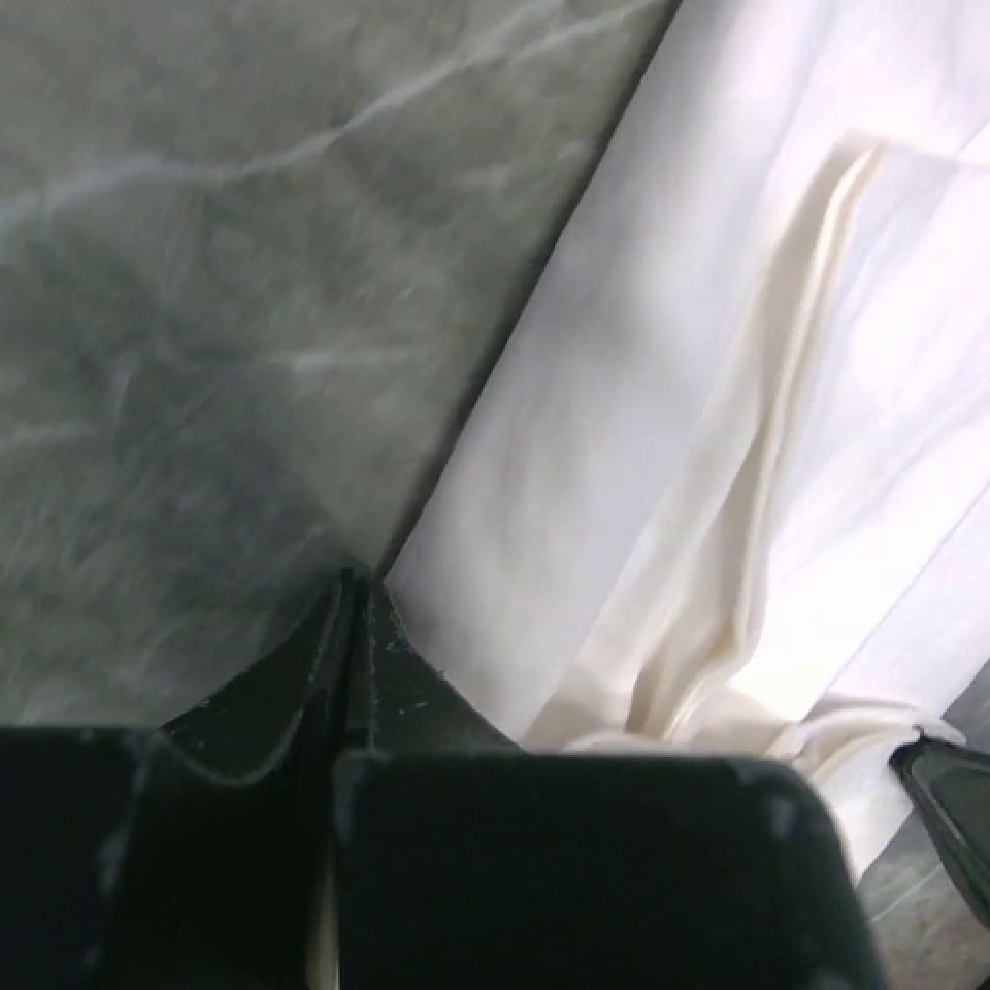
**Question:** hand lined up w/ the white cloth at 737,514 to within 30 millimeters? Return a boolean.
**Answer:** false

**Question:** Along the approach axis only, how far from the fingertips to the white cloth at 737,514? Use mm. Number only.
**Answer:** 26

